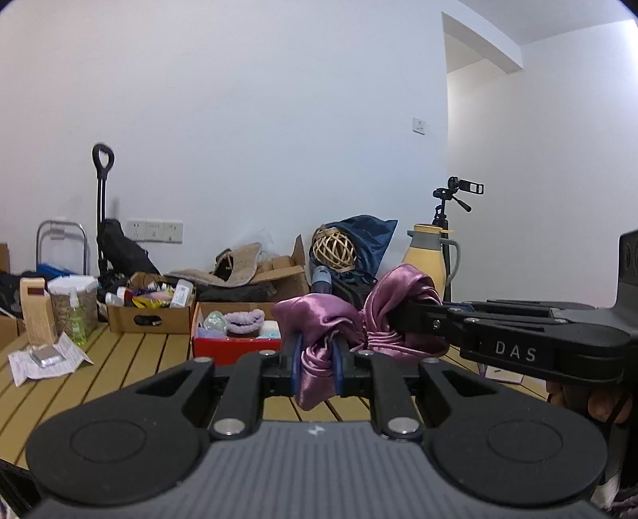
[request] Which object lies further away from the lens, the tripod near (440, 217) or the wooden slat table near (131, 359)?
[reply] tripod
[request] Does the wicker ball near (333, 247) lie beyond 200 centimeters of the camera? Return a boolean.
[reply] False
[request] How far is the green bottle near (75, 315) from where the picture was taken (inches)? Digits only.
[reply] 18.7
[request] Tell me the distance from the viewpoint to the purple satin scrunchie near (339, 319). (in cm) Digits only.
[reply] 14.8
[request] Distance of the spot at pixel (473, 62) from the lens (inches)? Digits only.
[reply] 85.4
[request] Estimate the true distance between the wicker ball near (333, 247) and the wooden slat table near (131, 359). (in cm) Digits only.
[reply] 89.7
